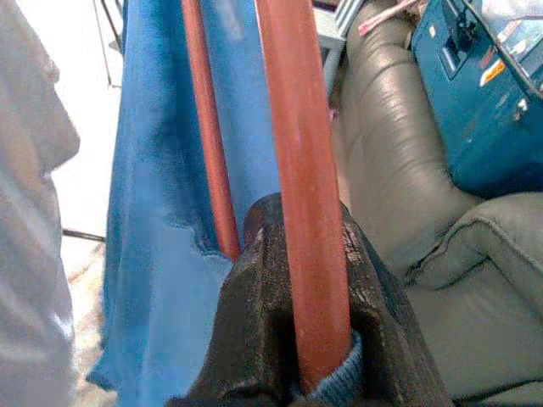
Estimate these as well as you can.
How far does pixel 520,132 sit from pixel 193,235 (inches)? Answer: I'd say 20.5 inches.
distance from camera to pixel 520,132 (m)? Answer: Its depth is about 0.469 meters.
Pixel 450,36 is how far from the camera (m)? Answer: Depth: 0.714 meters.
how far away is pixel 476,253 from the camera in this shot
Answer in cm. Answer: Somewhere near 48.1 centimeters.
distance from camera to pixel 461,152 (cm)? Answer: About 58.5 centimeters from the camera.
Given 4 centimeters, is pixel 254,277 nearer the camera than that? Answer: No
